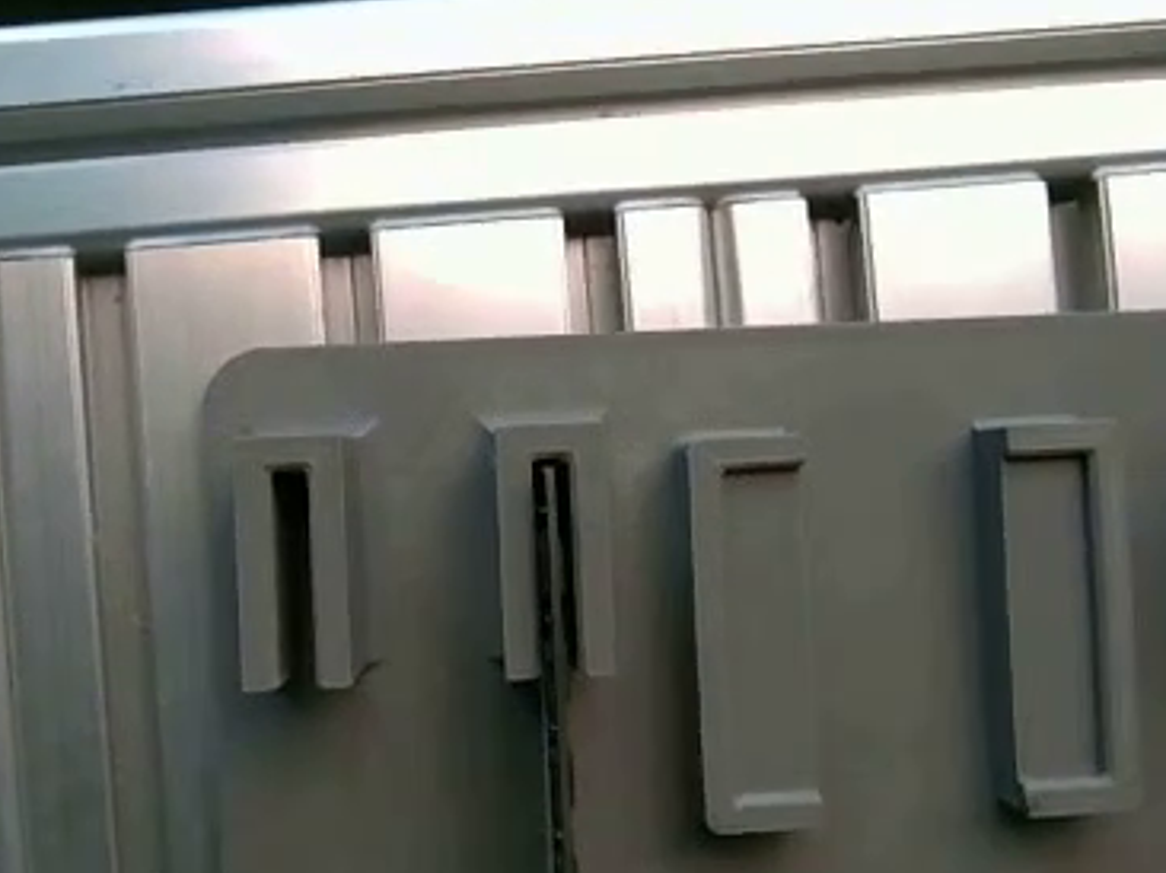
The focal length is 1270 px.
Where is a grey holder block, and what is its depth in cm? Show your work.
Position in the image: (1049, 476)
Opposite edges: (1048, 418), (1065, 816)
Apparent size = sqrt((1065 - 1048)^2 + (816 - 418)^2) = 398 px
Real size: about 5.9 cm
Distance from the camera = focal length * real size / apparent size = 1270 * 5.9 / 398 = 18.8 cm
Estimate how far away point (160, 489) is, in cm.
20.1
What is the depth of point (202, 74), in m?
0.203
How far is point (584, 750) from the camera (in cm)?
19.6
